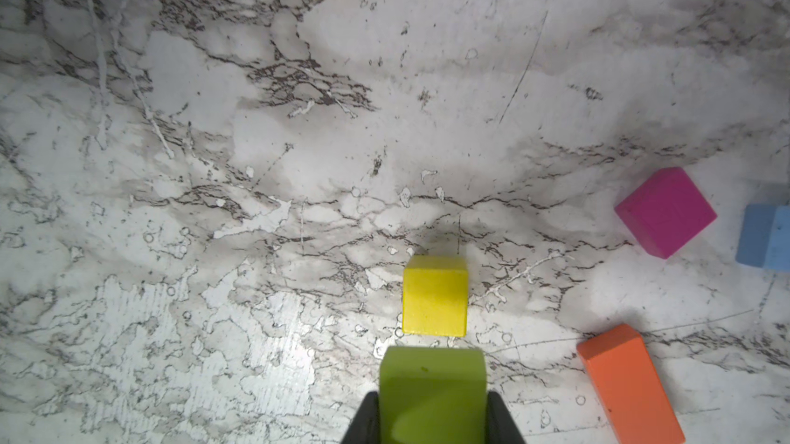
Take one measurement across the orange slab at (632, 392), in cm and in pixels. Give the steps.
Actual size ≈ 3.0 cm
Edge pixels: (603, 406), (659, 380)
Size in pixels = √((659 - 603)² + (406 - 380)²) = 62 px
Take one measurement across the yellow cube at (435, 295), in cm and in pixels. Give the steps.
Actual size ≈ 2.7 cm
Edge pixels: (403, 294), (468, 297)
Size in pixels = √((468 - 403)² + (297 - 294)²) = 65 px
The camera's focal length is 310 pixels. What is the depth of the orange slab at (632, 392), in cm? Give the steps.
Depth = focal length × actual size / size in pixels = 310 × 3.0 / 62 = 15.0 cm
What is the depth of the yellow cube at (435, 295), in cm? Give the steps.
Depth = focal length × actual size / size in pixels = 310 × 2.7 / 65 = 12.9 cm
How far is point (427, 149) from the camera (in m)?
0.165
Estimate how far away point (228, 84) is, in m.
0.166
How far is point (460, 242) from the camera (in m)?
0.169
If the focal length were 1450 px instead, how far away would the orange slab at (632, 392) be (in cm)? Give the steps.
Depth = focal length × actual size / size in pixels = 1450 × 3.0 / 62 = 70.2 cm
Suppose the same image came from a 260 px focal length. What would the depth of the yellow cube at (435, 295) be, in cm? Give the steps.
Depth = focal length × actual size / size in pixels = 260 × 2.7 / 65 = 10.8 cm
